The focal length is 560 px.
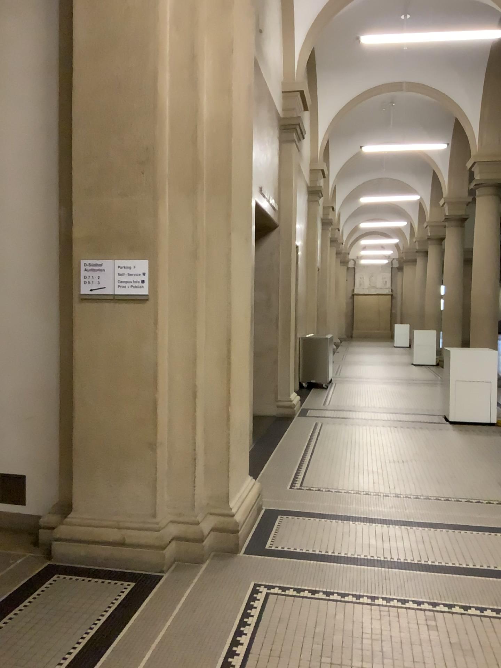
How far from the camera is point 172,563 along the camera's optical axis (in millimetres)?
3270

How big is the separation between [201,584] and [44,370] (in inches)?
67.8

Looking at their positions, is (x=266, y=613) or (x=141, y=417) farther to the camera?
(x=141, y=417)

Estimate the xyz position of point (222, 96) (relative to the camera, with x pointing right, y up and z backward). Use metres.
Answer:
(-0.19, 1.48, -3.50)

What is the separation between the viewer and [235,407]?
11.8ft

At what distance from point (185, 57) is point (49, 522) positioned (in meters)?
3.00

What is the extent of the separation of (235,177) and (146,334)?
1.14 meters

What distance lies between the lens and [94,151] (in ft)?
10.9

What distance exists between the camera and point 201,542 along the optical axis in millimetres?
3445

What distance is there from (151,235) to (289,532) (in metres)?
2.16

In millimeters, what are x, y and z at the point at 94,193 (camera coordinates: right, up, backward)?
(-939, 828, -3322)

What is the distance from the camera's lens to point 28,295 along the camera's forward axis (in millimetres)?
3740

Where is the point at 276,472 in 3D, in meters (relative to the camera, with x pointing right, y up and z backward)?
(0.22, -1.24, -4.93)

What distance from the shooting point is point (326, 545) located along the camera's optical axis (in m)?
3.58

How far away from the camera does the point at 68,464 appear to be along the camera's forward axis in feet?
11.9

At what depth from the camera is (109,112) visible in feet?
10.8

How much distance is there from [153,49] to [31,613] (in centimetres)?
314

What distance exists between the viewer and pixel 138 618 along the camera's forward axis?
8.92 feet

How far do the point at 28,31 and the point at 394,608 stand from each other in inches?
162

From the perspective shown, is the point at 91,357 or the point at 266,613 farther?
the point at 91,357
